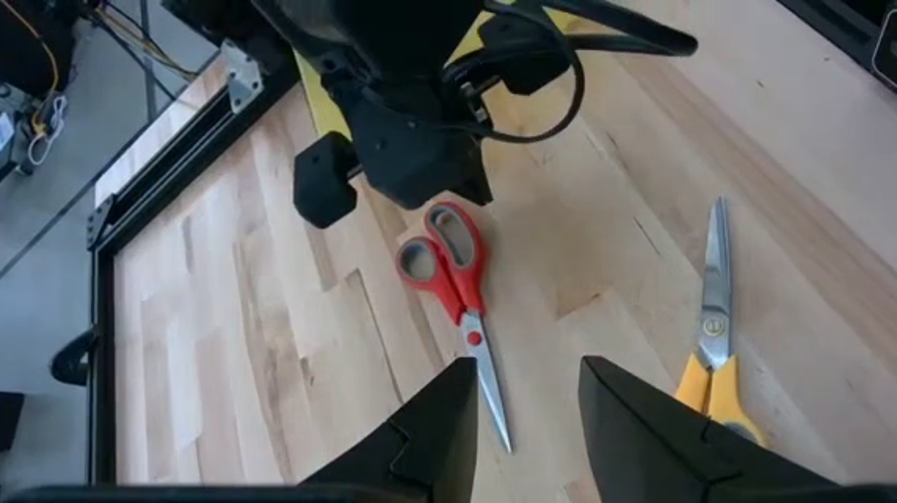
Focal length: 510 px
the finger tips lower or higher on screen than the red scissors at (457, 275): lower
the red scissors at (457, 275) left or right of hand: left
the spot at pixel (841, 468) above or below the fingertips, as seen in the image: below
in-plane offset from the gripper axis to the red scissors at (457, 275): left: 3.1 cm, down: 6.4 cm
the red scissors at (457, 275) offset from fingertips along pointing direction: 26.0 cm
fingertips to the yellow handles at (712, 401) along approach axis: 13.8 cm
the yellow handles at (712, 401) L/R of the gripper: right
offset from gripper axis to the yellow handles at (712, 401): right: 11.2 cm, down: 9.5 cm
